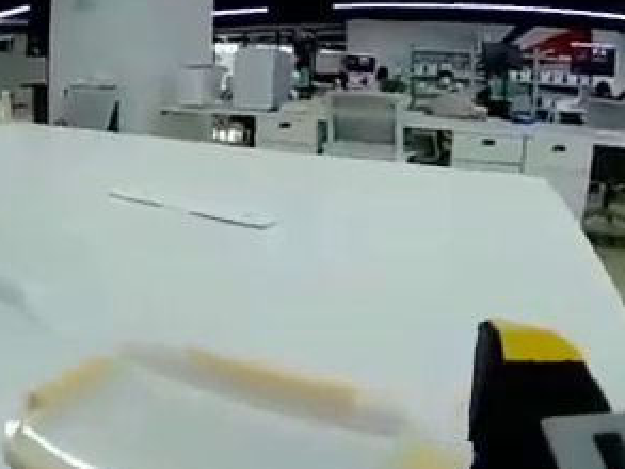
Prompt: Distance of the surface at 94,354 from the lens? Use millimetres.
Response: I'd say 286 millimetres.

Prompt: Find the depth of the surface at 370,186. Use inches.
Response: Roughly 34.1 inches from the viewpoint.

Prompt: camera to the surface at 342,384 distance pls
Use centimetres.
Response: 28.7 centimetres from the camera.

